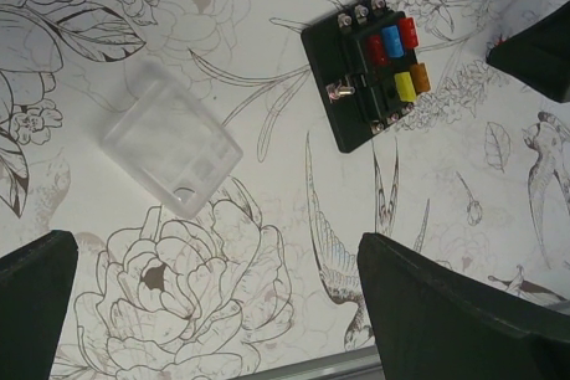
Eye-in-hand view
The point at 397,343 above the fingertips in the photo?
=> No
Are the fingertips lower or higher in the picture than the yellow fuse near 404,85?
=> Lower
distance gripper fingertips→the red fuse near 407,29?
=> 22.4 cm
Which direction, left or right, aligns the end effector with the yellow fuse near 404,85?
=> Right
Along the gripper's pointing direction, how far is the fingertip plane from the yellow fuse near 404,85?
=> 16.2 cm
